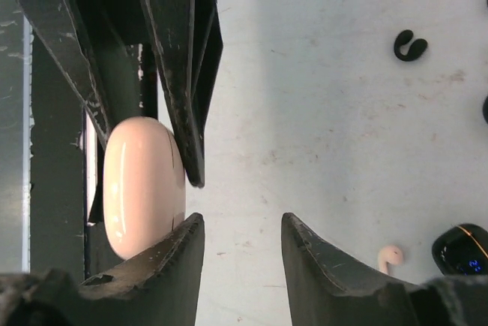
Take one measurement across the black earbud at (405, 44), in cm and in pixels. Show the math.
Real size ~ 2.5 cm
Edge pixels: (395, 38), (420, 55)
Size in the image = sqrt((420 - 395)**2 + (55 - 38)**2) = 30 px
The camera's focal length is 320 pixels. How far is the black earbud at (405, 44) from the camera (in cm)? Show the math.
Depth = focal length * real size / size in the image = 320 * 2.5 / 30 = 26.7 cm
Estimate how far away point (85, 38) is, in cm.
11.0
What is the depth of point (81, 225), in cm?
30.4
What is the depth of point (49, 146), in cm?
31.6
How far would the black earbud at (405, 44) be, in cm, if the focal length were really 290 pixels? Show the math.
Depth = focal length * real size / size in the image = 290 * 2.5 / 30 = 24.2 cm
